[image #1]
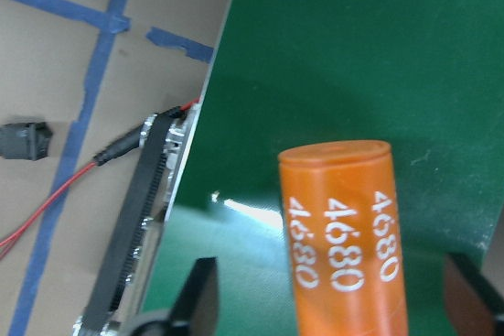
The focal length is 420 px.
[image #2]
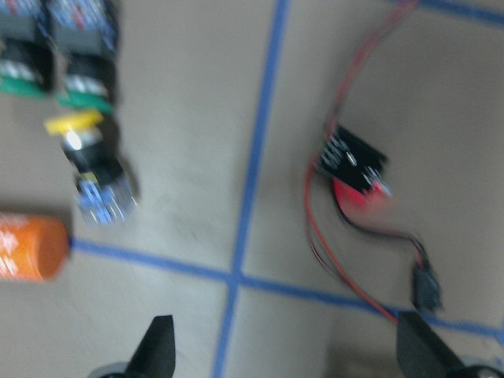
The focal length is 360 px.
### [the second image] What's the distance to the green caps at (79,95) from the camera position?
Maybe 283 millimetres.

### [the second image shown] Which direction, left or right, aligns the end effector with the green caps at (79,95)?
Left for the green caps at (79,95).

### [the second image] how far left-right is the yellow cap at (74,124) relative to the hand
Best guess: 150 millimetres left.

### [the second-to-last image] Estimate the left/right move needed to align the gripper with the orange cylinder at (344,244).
Roughly 5 millimetres right.

